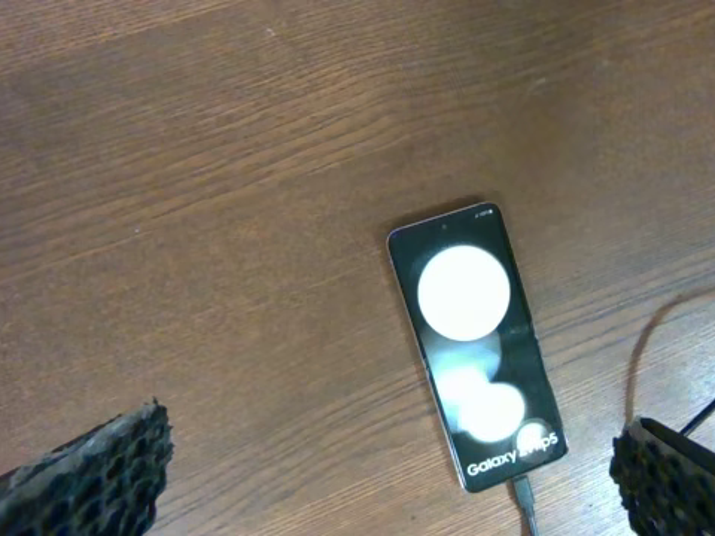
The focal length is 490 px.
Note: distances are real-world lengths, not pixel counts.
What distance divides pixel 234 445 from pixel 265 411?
26 millimetres

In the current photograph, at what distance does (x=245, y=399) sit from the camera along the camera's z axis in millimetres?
282

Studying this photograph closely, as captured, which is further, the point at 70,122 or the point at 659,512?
the point at 70,122

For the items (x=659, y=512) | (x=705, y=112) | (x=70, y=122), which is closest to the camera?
(x=659, y=512)

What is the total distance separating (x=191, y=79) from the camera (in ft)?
0.92

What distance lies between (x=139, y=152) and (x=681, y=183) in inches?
13.12

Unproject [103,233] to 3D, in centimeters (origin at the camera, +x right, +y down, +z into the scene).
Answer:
(-13.8, -1.9, 27.8)

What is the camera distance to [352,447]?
28.5 cm

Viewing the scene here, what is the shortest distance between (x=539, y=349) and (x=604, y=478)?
0.10 m

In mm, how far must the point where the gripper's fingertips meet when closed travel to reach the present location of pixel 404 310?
193

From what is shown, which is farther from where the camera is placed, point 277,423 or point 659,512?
point 277,423

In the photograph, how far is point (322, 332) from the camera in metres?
0.28

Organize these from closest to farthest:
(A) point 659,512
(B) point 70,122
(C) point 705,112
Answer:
(A) point 659,512, (B) point 70,122, (C) point 705,112

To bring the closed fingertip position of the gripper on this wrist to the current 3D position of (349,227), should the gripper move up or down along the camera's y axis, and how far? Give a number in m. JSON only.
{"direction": "up", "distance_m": 0.058}

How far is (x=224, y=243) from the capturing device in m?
0.28

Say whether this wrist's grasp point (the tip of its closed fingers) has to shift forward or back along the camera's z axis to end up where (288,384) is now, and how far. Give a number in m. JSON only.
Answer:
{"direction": "forward", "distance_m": 0.188}

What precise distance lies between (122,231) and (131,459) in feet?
0.72

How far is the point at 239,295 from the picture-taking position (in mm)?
282

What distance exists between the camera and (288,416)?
28.3cm

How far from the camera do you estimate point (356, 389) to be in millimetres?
285

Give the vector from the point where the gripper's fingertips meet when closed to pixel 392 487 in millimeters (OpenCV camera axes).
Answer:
(13, 97, 191)

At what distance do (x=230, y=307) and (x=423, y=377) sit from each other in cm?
12.0

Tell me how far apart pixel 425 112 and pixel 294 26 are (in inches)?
3.56

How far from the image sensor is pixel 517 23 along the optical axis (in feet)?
0.96

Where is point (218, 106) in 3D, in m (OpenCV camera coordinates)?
(-0.078, -0.091, 0.282)

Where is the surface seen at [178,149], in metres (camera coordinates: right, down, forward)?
(-0.100, -0.066, 0.280)
